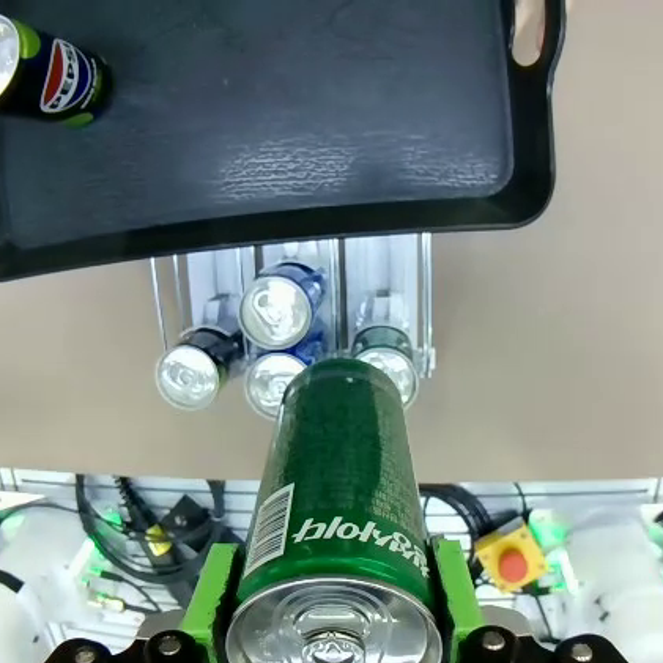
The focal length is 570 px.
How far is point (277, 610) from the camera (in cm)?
11.1
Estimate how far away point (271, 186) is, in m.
0.34
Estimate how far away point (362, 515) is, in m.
0.13
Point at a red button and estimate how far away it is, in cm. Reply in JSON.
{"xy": [512, 566], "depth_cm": 66.4}
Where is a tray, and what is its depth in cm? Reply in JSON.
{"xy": [274, 118], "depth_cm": 32.4}
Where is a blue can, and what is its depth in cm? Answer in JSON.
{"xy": [281, 300], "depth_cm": 38.4}
